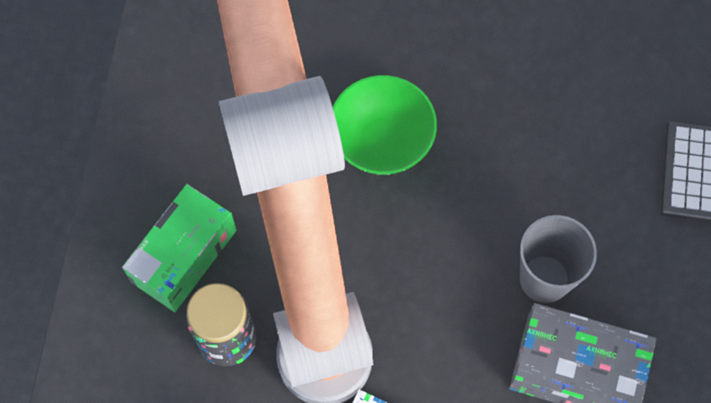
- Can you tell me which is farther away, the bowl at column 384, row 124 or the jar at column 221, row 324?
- The more distant is the bowl.
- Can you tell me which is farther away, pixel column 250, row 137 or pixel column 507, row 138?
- The more distant is pixel column 507, row 138.
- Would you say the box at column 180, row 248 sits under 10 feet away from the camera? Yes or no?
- Yes
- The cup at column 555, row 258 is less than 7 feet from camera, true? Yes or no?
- Yes
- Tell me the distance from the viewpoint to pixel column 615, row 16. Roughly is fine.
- Estimated at 5 feet.
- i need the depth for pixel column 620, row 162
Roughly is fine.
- Approximately 5 feet.
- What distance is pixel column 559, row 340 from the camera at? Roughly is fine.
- It's 5 feet away.
